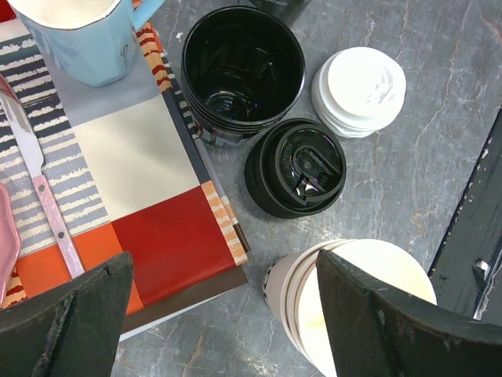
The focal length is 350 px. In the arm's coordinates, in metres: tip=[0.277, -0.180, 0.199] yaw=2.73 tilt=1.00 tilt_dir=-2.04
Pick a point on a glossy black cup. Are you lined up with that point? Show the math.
Glossy black cup: at (243, 62)
Going straight down, the gripper lands at: (207, 258)
Offset right in the image ~ 0.028 m
Offset up in the image ~ 0.166 m
Image right, in the arm's axes = (cos(yaw), sin(yaw)) = (cos(2.73), sin(2.73)) = (-0.916, 0.400)
Image up, in the arm's axes = (-sin(yaw), cos(yaw)) = (-0.400, -0.916)
Move = offset right * image right + offset up * image up = 0.028 * (-0.916, 0.400) + 0.166 * (-0.400, -0.916) = (-0.092, -0.141) m
Goal = tip + move = (0.277, -0.180) + (-0.092, -0.141) = (0.185, -0.321) m
Distance to move = sqrt((-0.092)**2 + (-0.141)**2) = 0.168 m
Lined up (within 0.02 m)? 0.168 >= 0.02, so no
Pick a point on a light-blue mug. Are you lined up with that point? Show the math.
Light-blue mug: at (86, 36)
Going straight down, the gripper lands at: (207, 258)
Offset right in the image ~ -0.090 m
Offset up in the image ~ 0.153 m
Image right, in the arm's axes = (cos(yaw), sin(yaw)) = (cos(2.73), sin(2.73)) = (-0.916, 0.400)
Image up, in the arm's axes = (-sin(yaw), cos(yaw)) = (-0.400, -0.916)
Move = offset right * image right + offset up * image up = -0.090 * (-0.916, 0.400) + 0.153 * (-0.400, -0.916) = (0.021, -0.176) m
Goal = tip + move = (0.277, -0.180) + (0.021, -0.176) = (0.298, -0.356) m
Distance to move = sqrt(0.021**2 + (-0.176)**2) = 0.177 m
Lined up (within 0.02 m)? 0.177 >= 0.02, so no
